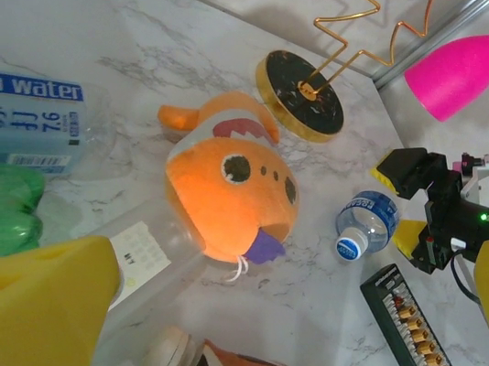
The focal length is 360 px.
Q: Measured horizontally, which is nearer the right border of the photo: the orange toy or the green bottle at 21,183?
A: The orange toy.
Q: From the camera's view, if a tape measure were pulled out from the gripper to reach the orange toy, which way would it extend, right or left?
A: Left.
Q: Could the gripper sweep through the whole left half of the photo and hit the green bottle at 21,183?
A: Yes.
